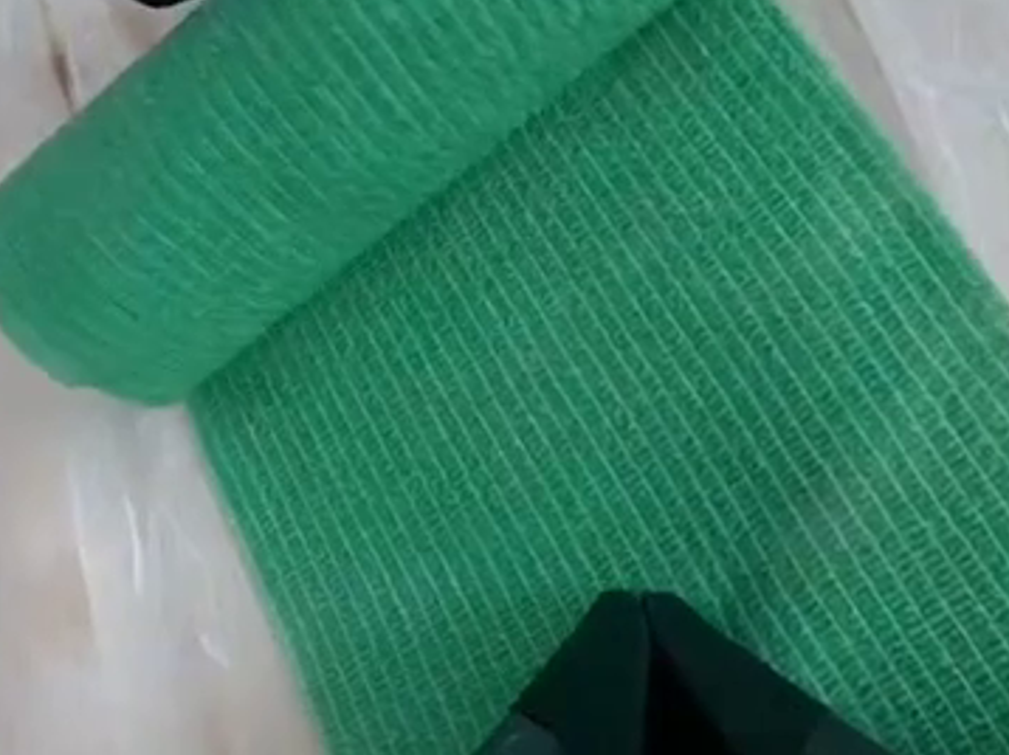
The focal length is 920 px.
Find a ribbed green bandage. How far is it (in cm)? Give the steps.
Position in the image: (770, 390)
Endpoints: (329, 746), (975, 263)
Size in pixels = √((975 - 329)² + (746 - 263)²) = 807 px
Real size ≈ 9.9 cm
Depth = focal length · real size / size in pixels = 920 · 9.9 / 807 = 11.3 cm
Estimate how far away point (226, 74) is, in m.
0.10
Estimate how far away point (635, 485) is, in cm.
11.1
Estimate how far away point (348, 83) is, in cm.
10.3
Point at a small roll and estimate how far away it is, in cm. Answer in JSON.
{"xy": [277, 178], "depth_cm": 10.8}
